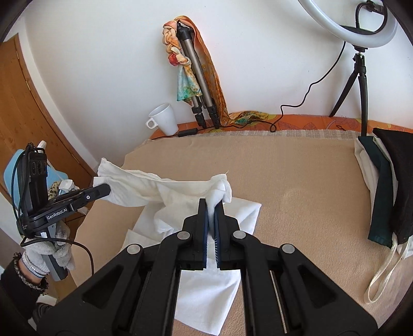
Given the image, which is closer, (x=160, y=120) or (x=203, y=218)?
(x=203, y=218)

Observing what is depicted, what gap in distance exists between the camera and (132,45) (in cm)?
37.9

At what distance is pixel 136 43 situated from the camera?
371 mm

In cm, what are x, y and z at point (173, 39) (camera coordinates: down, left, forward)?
(-28.5, 7.9, 28.0)

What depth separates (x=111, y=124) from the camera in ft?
2.548

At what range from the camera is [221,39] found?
0.308 m

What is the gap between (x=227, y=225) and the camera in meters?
0.087

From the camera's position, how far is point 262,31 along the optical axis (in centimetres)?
25.6

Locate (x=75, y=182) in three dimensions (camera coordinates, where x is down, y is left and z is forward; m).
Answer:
(0.200, 1.280, 1.136)

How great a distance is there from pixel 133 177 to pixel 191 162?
0.188m

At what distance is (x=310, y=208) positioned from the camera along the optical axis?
0.202 metres

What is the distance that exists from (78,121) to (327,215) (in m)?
1.505

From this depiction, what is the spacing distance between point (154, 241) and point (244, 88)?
42.5 cm

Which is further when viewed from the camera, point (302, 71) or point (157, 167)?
point (157, 167)

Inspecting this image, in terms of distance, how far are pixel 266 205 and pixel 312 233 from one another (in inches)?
3.51

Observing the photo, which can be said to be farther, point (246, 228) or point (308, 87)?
point (308, 87)

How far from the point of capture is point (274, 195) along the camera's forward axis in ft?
0.795

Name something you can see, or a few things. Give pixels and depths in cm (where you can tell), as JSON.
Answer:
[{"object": "cable", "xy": [292, 106]}, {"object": "blanket", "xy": [297, 186], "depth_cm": 23.7}]
